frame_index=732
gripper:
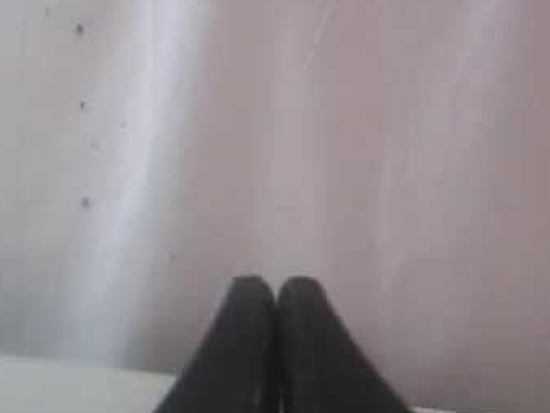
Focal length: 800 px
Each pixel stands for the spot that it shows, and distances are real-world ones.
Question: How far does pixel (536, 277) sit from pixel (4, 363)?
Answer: About 53.6 cm.

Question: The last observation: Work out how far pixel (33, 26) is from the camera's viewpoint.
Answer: Looks like 84.7 cm.

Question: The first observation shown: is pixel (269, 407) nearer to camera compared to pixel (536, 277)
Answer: yes

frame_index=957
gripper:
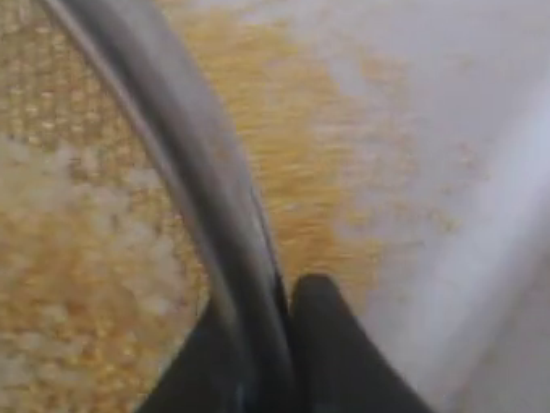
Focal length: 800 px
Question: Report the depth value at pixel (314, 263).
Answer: That's 20.4 cm.

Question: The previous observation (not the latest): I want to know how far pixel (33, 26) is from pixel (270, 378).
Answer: Just about 82.6 cm.

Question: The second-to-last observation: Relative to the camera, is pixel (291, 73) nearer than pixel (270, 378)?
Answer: no

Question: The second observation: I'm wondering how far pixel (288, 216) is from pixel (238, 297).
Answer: Around 10.0 cm.

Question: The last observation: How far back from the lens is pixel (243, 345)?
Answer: Close to 9.6 cm.

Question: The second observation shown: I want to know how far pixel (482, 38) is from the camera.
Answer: Roughly 18.5 cm from the viewpoint.

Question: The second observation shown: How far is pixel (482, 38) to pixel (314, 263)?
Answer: Just about 6.9 cm.

